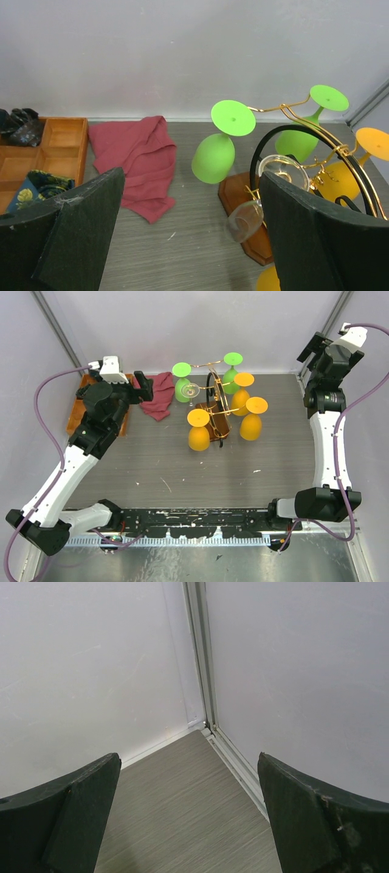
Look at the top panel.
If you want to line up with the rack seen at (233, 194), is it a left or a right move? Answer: Right.
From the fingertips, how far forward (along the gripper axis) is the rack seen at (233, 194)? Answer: 19.5 cm.
